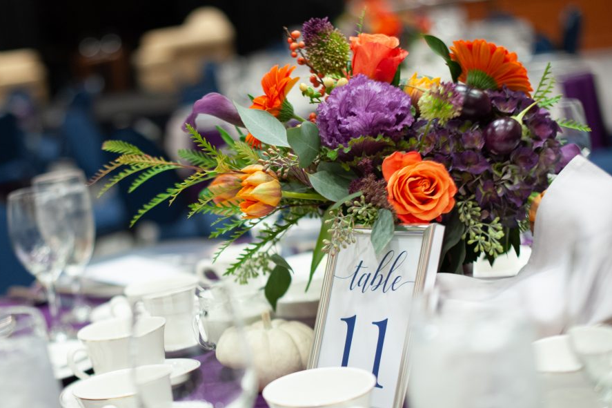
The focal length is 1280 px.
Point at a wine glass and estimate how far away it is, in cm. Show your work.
Position in the image: (80, 226)
Endpoints: (67, 170), (87, 319)
Size in the image = √((87 - 67)² + (319 - 170)²) = 150 px
Actual size ≈ 18.7 cm
Depth = focal length · actual size / size in the image = 1280 · 18.7 / 150 = 159.6 cm
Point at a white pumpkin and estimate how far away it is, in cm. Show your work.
Position in the image: (268, 348)
Endpoints: (216, 351), (312, 343)
Size in the image = √((312 - 216)² + (351 - 343)²) = 96 px
Actual size ≈ 9.0 cm
Depth = focal length · actual size / size in the image = 1280 · 9.0 / 96 = 120.0 cm
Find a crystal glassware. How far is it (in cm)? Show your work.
Position in the image: (41, 239)
Endpoints: (30, 189), (58, 336)
Size in the image = √((58 - 30)² + (336 - 189)²) = 150 px
Actual size ≈ 18.2 cm
Depth = focal length · actual size / size in the image = 1280 · 18.2 / 150 = 155.3 cm
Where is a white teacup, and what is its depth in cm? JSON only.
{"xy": [568, 401], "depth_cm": 98.2}
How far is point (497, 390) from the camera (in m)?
0.901
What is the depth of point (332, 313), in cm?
118.9
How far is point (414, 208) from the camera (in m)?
1.110
